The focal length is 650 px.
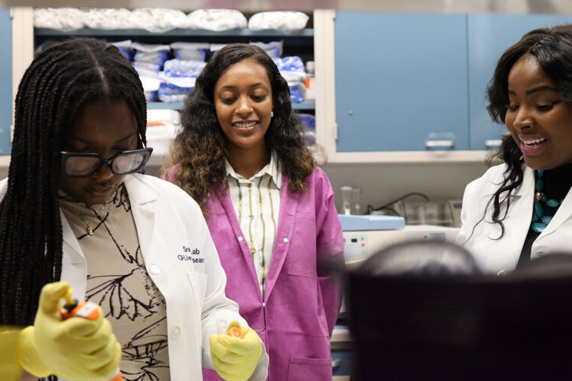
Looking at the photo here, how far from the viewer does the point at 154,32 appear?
2.95m

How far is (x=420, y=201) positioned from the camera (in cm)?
336

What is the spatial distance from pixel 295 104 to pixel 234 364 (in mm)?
2075

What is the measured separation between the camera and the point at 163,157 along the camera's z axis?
2891 mm

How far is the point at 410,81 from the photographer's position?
305cm

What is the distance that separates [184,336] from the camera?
1141 mm

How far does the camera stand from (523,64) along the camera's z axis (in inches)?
54.2

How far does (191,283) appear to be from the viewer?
1.21 metres

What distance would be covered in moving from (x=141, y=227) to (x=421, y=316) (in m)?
0.91

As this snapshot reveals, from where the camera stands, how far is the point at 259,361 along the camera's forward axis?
45.9 inches

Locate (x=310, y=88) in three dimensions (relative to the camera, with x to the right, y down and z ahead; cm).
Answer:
(11, -48, 303)

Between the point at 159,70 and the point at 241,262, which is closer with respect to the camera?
the point at 241,262

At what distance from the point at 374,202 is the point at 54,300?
289cm

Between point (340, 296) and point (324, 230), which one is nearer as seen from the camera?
point (340, 296)

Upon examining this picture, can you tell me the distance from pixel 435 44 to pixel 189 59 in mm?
1154

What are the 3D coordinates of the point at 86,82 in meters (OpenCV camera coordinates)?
(-0.33, -0.18, 1.09)

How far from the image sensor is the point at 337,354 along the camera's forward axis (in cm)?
268

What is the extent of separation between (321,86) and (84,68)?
1.99 m

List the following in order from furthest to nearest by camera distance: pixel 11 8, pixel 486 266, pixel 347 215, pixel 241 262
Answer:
pixel 347 215 > pixel 241 262 > pixel 11 8 > pixel 486 266

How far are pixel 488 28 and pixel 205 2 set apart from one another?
111 inches

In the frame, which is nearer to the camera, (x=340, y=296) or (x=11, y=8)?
(x=340, y=296)

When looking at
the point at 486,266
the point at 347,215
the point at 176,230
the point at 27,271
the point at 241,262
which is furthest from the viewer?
the point at 347,215

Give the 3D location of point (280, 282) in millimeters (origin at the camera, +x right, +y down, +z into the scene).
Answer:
(-17, 274, 1943)
